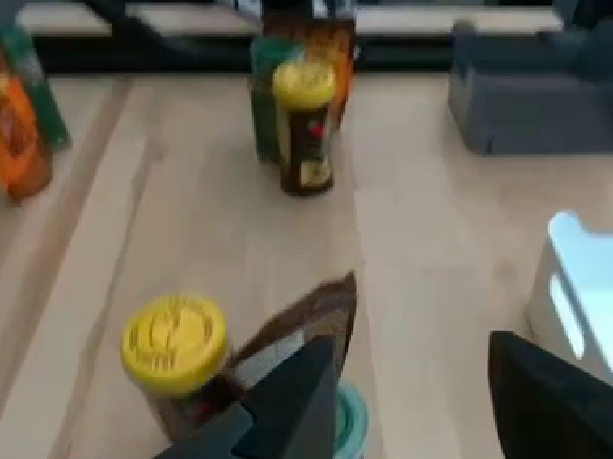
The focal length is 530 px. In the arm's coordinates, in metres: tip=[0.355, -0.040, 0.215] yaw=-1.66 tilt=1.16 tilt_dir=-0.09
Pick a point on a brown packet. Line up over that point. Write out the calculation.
Brown packet: at (319, 314)
Going straight down, the gripper lands: below the image
Error right in the image ≈ -0.030 m
Error up in the image ≈ 0.097 m
Image right, in the arm's axes = (cos(yaw), sin(yaw)) = (cos(-1.66), sin(-1.66)) = (-0.089, -0.996)
Image up, in the arm's axes = (-sin(yaw), cos(yaw)) = (0.996, -0.089)
Move = error right × image right + error up × image up = -0.030 × (-0.089, -0.996) + 0.097 × (0.996, -0.089) = (0.099, 0.021) m
Goal = tip + move = (0.355, -0.040) + (0.099, 0.021) = (0.454, -0.019) m
Distance to move = √(0.099² + 0.021²) = 0.101 m
Lined up already (within 0.02 m)? 0.101 ≥ 0.02, so no
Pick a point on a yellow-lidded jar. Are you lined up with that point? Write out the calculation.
Yellow-lidded jar: at (175, 349)
Going straight down, the gripper lands: below the image
Error right in the image ≈ -0.093 m
Error up in the image ≈ 0.076 m
Image right, in the arm's axes = (cos(yaw), sin(yaw)) = (cos(-1.66), sin(-1.66)) = (-0.089, -0.996)
Image up, in the arm's axes = (-sin(yaw), cos(yaw)) = (0.996, -0.089)
Move = error right × image right + error up × image up = -0.093 × (-0.089, -0.996) + 0.076 × (0.996, -0.089) = (0.084, 0.086) m
Goal = tip + move = (0.355, -0.040) + (0.084, 0.086) = (0.439, 0.046) m
Distance to move = √(0.084² + 0.086²) = 0.120 m
Lined up (within 0.02 m)? 0.120 ≥ 0.02, so no
